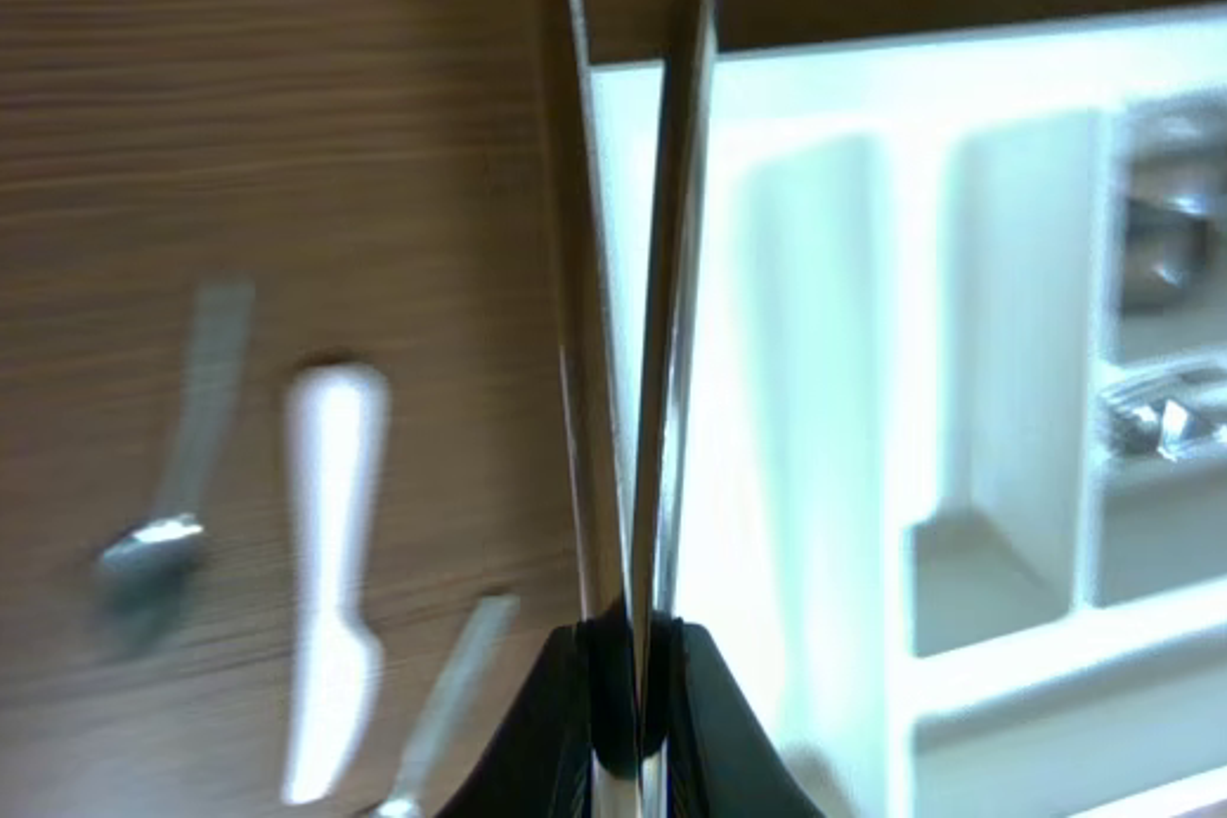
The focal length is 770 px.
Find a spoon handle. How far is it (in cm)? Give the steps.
Pixel: (225, 296)
Edges: (180, 515), (231, 279)
Apparent size = √((231 − 180)² + (515 − 279)²) = 241 px
Physical size ≈ 8.3 cm
Distance from the camera = focal length × physical size ÷ apparent size = 770 × 8.3 ÷ 241 = 26.5 cm
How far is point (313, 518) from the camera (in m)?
0.271
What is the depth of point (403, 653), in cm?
29.2
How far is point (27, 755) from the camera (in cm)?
27.0
